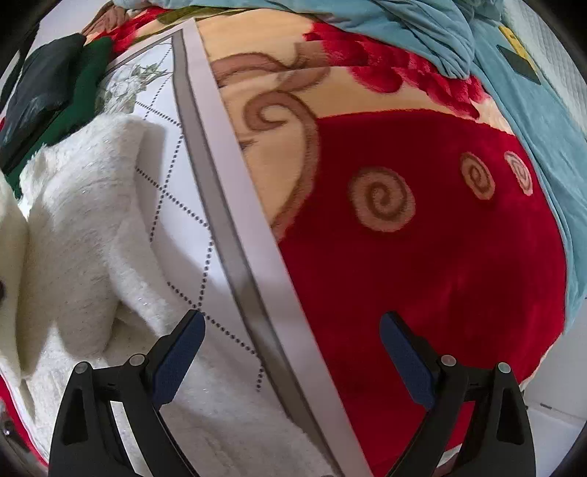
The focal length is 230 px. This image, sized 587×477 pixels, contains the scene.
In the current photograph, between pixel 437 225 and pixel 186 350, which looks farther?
pixel 437 225

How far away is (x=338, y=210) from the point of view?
0.157 m

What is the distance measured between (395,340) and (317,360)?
0.233ft

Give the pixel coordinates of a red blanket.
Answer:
(421, 275)

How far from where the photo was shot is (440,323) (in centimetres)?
14.7

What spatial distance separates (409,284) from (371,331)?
4.6 cm

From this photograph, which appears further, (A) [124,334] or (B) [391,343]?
(A) [124,334]

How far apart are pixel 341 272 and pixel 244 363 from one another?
3.69 inches

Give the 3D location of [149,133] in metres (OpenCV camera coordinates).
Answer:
(-0.125, -0.106, 0.159)

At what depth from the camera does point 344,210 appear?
157mm

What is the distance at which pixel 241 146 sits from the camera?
15.9cm

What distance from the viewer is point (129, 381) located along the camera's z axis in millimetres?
51

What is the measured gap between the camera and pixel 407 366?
7.4 cm

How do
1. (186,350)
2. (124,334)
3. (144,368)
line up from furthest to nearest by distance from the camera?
1. (124,334)
2. (186,350)
3. (144,368)

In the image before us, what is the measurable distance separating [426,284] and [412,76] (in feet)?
0.751

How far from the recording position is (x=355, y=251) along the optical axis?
6.06 inches

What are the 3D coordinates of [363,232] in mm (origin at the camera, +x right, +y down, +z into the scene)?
(56, -12, 156)

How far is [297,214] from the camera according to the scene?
0.156 metres
